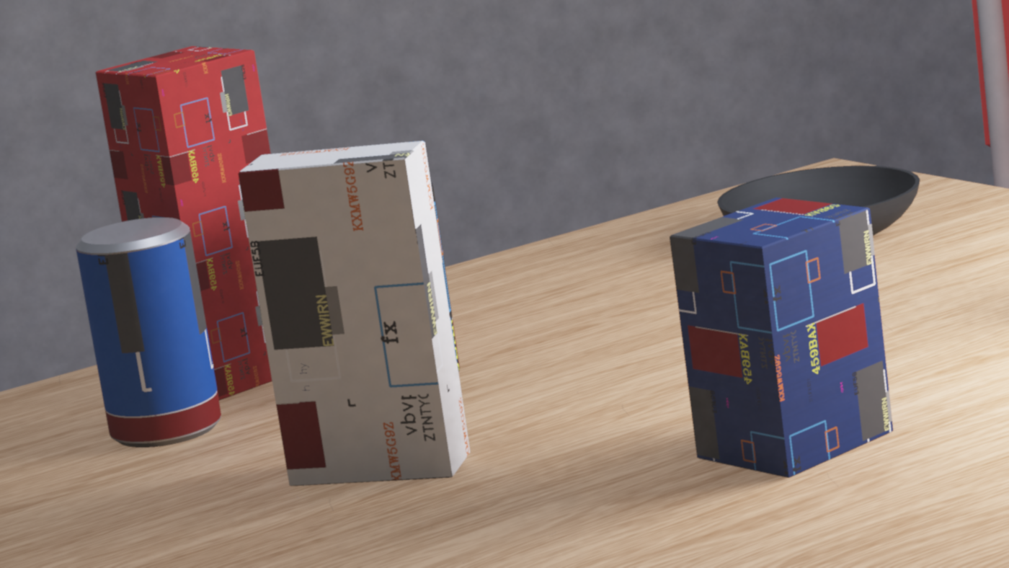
(1) Range to the can at (148, 331) (feet)? Use a full sentence.
Solution: The distance from the camera to the can at (148, 331) comes out to 5.2 feet.
(2) The point at (483, 234) or the box at (782, 334): which one is farther away from the camera? Answer in a sentence.
Solution: Ranking the point at (483, 234) and the box at (782, 334) by depth, the farther comes out as the point at (483, 234).
(3) What's the as-the-crow-flies distance from the can at (148, 331) to the box at (782, 334) (feet)? Answer in a sentence.
Solution: A straight line from the can at (148, 331) to the box at (782, 334) would be 1.3 feet long.
(4) Checking: how far is the point at (239, 222) from the point at (762, 305) (feet)? Answer in a sentence.
Solution: The actual distance between the point at (239, 222) and the point at (762, 305) is close to 1.4 feet.
(5) If you measured straight from the point at (69, 188) to the point at (704, 529) with a ruler, what would you get (feet)? Answer in a sentence.
Solution: Measured point to point, the point at (69, 188) and the point at (704, 529) are 11.2 feet apart.
(6) From the camera, how far is the point at (401, 9) (feet)? Answer in a sentence.
Solution: The camera sees the point at (401, 9) at a depth of 15.6 feet.
